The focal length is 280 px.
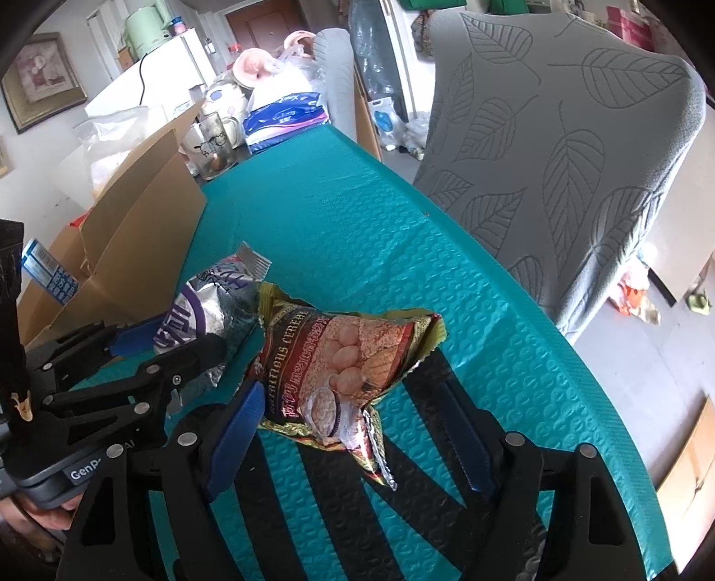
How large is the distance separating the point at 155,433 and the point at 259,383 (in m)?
0.049

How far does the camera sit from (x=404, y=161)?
1759mm

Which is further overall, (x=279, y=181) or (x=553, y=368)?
(x=279, y=181)

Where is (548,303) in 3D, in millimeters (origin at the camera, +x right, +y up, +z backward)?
(224, -12, -270)

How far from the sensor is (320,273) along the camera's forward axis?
188mm

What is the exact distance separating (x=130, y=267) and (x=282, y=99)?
37.2cm

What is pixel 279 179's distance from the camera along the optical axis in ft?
0.985

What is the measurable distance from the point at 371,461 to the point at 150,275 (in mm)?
225

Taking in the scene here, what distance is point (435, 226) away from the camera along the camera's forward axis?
0.614 feet

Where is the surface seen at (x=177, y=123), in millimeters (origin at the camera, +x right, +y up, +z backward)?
(-320, 307, -354)

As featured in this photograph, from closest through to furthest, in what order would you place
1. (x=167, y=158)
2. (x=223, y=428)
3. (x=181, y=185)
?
(x=223, y=428) → (x=167, y=158) → (x=181, y=185)

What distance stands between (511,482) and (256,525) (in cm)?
12.1

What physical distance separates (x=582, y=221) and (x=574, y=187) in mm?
38

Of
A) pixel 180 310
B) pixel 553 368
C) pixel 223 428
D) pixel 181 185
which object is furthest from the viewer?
pixel 181 185

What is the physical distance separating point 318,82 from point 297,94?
0.146 ft

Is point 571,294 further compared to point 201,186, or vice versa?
point 201,186

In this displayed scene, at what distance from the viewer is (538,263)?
278 mm

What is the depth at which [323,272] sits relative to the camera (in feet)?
0.616

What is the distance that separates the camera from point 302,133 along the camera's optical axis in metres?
0.379

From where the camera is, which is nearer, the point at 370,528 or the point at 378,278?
the point at 370,528

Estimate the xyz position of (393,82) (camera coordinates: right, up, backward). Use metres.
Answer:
(0.257, 1.450, -1.523)

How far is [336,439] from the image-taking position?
0.092m

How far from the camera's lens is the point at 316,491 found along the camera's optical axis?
0.338 feet
